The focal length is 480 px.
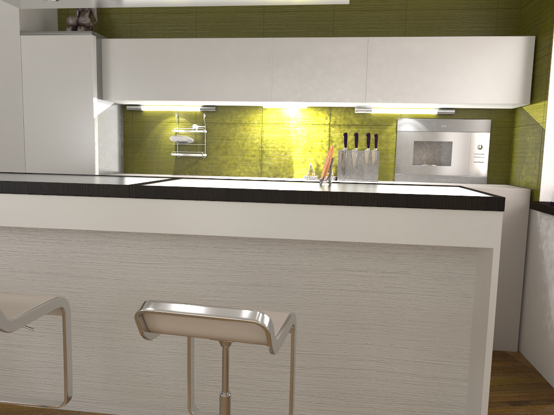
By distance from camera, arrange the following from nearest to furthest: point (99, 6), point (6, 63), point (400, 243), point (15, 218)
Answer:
point (400, 243) < point (15, 218) < point (99, 6) < point (6, 63)

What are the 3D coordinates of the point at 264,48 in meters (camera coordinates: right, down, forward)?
(-0.09, -1.09, 3.30)

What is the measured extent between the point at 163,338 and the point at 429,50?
2.44 metres

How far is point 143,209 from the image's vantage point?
1978 mm

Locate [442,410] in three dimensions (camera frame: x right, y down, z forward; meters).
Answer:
(0.73, 0.90, 2.12)

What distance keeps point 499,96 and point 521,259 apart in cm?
107

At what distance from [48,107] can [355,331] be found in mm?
2654

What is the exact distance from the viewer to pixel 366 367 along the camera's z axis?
214cm

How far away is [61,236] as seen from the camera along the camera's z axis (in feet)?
7.41

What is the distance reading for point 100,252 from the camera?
2.24 m

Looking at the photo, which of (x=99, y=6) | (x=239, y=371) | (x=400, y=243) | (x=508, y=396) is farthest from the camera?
(x=508, y=396)

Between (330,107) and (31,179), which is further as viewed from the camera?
(330,107)

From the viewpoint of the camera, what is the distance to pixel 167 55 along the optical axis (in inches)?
133

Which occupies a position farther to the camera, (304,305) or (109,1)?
(109,1)

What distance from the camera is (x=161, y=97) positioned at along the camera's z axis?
135 inches

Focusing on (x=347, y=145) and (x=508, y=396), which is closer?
(x=508, y=396)

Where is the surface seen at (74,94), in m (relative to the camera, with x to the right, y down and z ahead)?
(-1.42, -0.79, 3.36)

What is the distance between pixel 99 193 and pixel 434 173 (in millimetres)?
2477

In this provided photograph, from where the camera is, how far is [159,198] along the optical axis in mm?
1958

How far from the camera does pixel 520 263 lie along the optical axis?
312cm

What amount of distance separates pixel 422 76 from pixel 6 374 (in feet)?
9.78

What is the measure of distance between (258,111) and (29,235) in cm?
195

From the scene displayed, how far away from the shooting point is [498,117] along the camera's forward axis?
347cm
